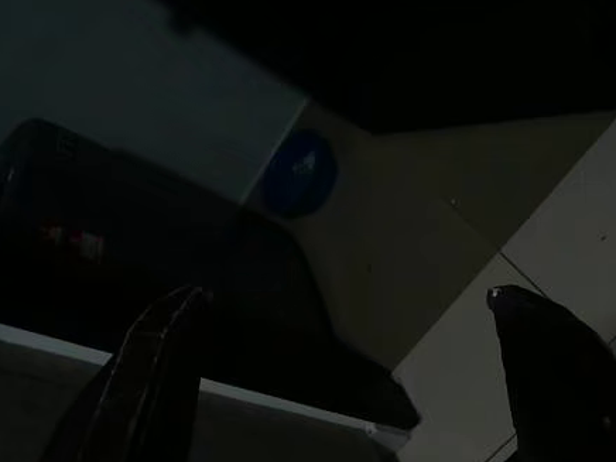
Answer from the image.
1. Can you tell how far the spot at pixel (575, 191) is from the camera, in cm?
98.3 centimetres.
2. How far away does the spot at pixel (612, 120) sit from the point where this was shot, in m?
0.985 metres.
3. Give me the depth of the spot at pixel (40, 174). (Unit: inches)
42.8 inches.
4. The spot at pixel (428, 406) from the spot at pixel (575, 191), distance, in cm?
45.0 centimetres.
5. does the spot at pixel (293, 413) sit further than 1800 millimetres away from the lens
No.
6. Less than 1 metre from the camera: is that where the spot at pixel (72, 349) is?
Yes.
